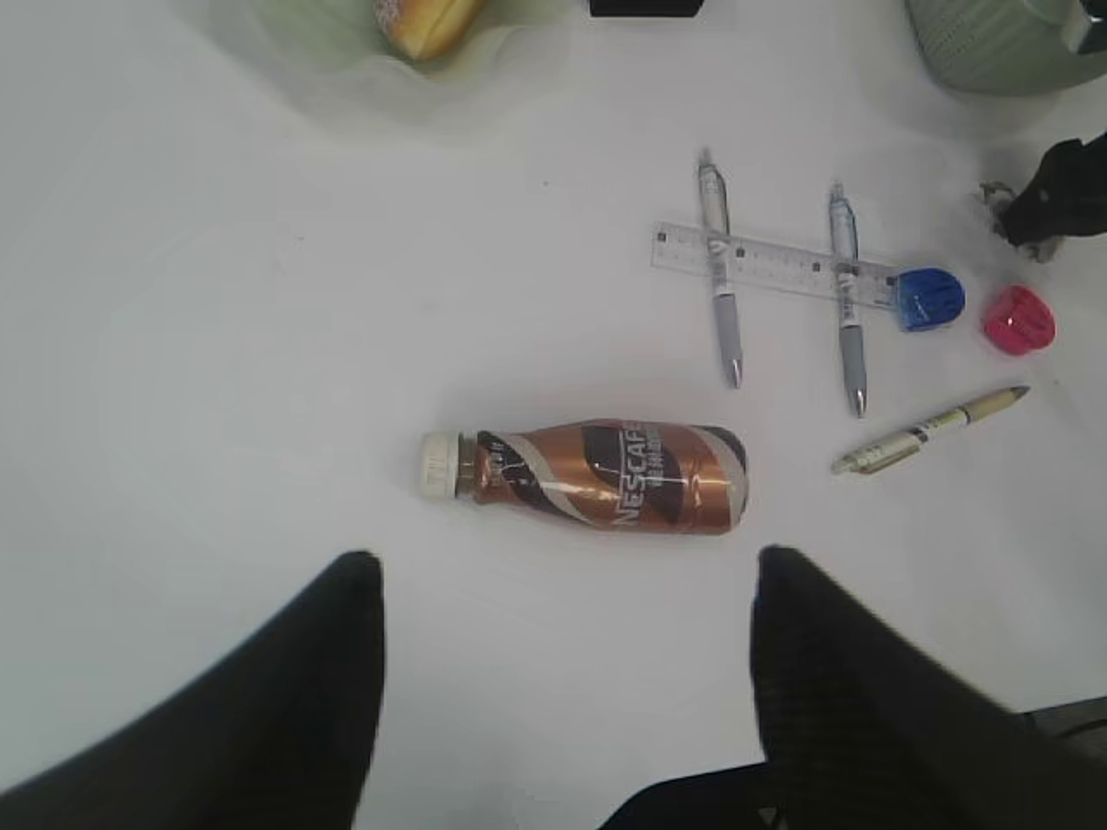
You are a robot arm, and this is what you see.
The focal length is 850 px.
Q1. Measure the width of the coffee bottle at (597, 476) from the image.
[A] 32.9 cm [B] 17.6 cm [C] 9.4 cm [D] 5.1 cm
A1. D

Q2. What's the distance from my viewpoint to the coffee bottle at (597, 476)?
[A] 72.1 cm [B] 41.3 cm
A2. B

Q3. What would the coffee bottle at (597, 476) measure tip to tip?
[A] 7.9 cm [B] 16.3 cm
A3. B

